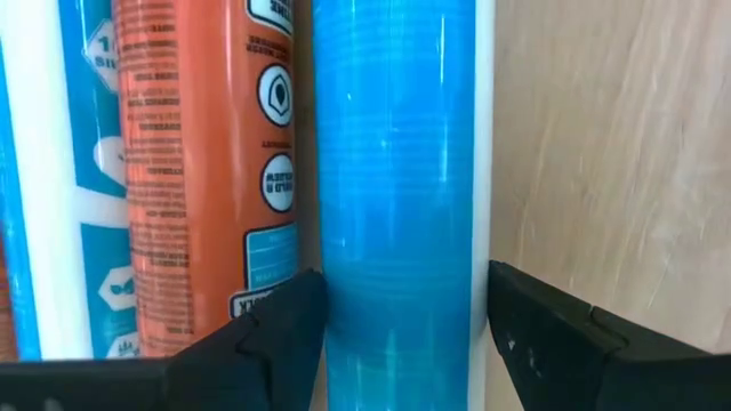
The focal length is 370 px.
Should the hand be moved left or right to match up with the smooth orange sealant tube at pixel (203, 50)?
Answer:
left
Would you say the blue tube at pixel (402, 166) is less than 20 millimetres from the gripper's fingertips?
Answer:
no
